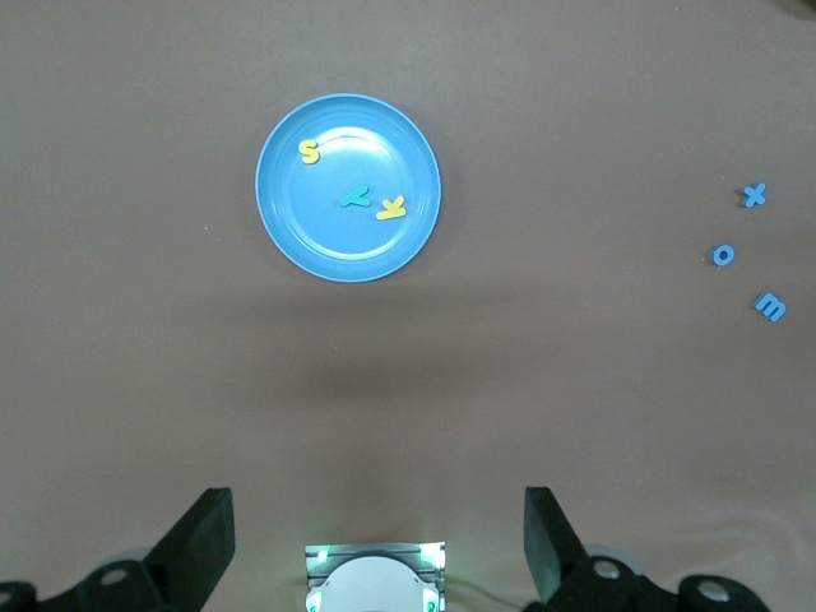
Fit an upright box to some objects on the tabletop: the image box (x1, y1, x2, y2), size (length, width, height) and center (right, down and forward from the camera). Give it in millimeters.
1. blue plate: [256, 94, 441, 282]; [192, 191, 20]; [-64, -126, 544] mm

